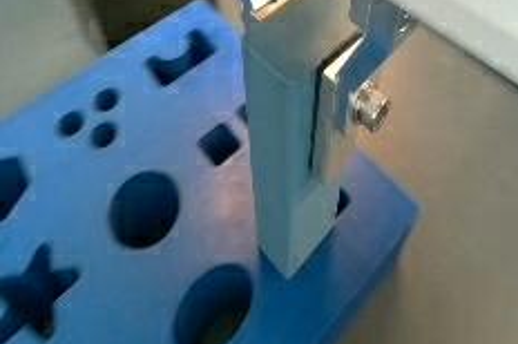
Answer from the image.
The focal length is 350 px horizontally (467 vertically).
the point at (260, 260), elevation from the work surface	5.0 cm
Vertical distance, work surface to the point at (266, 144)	11.8 cm
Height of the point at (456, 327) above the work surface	0.0 cm
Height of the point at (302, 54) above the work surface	14.8 cm
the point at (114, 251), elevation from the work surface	5.0 cm
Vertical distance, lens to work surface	22.1 cm
